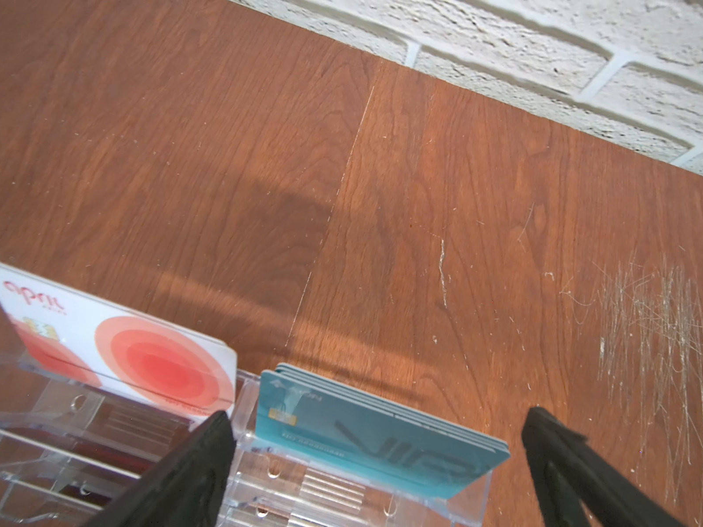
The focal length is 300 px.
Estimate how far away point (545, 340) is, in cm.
23.8
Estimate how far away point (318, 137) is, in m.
0.258
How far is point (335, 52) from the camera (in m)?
0.286
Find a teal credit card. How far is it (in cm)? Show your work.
Pixel: (370, 442)
Endpoints: (258, 398), (480, 476)
Span in the image = √((480 - 258)² + (476 - 398)²) = 235 px
True span ≈ 8.8 cm
Depth = focal length · true span / span in the image = 300 · 8.8 / 235 = 11.2 cm
